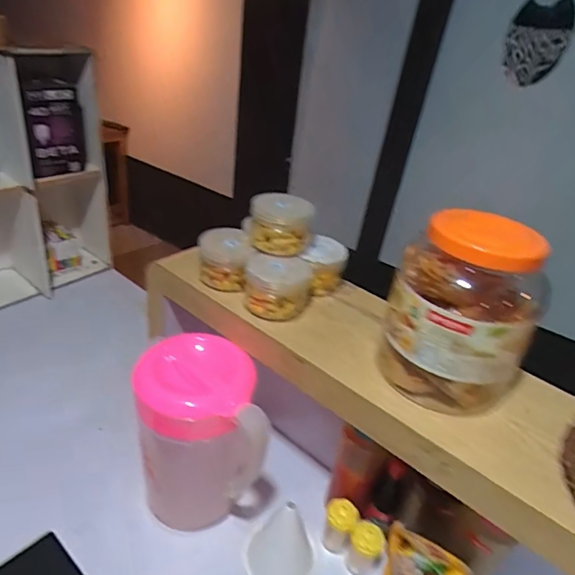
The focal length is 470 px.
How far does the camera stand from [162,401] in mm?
556

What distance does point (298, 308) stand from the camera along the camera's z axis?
0.641 metres

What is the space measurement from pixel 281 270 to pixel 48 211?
753mm

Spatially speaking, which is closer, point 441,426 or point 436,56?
point 441,426

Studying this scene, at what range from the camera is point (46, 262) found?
107.4 cm

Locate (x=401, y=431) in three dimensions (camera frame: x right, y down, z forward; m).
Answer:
(0.126, 0.159, 0.521)

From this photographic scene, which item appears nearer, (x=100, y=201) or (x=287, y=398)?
(x=287, y=398)

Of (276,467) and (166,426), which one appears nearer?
(166,426)

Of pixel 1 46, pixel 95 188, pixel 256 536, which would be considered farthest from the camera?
pixel 95 188

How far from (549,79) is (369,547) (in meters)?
1.687

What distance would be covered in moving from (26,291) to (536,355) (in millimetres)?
1716

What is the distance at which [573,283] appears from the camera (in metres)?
1.811

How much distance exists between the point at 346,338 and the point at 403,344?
0.108 m

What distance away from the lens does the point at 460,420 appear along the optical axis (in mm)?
521

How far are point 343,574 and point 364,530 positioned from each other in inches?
2.86

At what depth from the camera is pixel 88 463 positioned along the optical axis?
0.815 m

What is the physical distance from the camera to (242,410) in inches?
22.41

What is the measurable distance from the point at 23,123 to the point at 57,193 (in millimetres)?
209

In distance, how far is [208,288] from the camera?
0.695m

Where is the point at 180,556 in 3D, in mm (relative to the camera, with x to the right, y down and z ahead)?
(-154, 387, 677)

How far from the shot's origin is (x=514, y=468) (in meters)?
0.482

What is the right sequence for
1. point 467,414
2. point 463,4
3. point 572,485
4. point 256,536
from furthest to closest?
point 463,4, point 256,536, point 467,414, point 572,485

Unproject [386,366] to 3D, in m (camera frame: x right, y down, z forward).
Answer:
(0.118, 0.094, 0.562)
